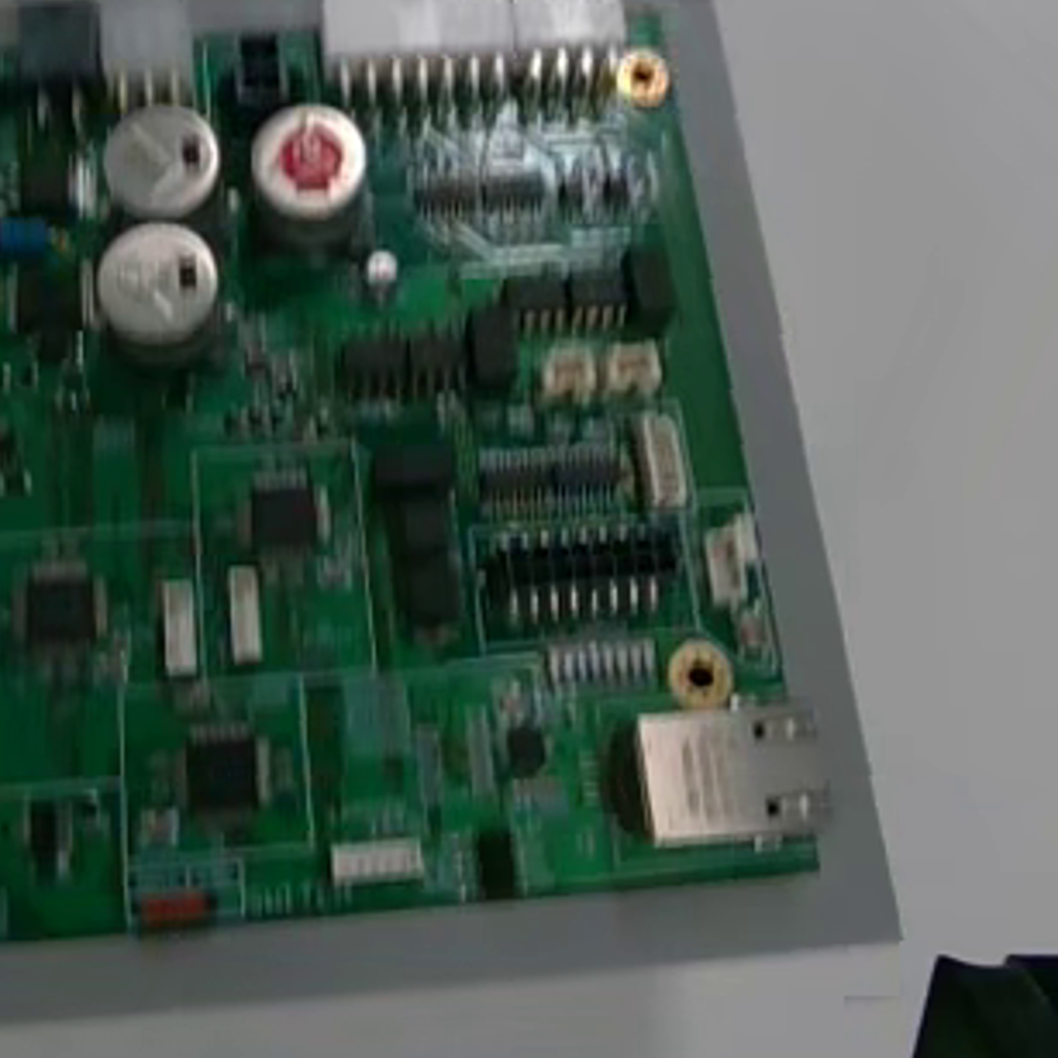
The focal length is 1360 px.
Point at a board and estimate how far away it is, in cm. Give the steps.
Position in the image: (460, 529)
Edge pixels: (141, 85), (206, 923)
Span in pixels = sqrt((206 - 141)**2 + (923 - 85)**2) = 841 px
True span ~ 12.5 cm
Depth = focal length * true span / span in pixels = 1360 * 12.5 / 841 = 20.2 cm
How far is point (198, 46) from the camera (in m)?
0.221
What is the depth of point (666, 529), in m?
0.200
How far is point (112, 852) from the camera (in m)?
0.186
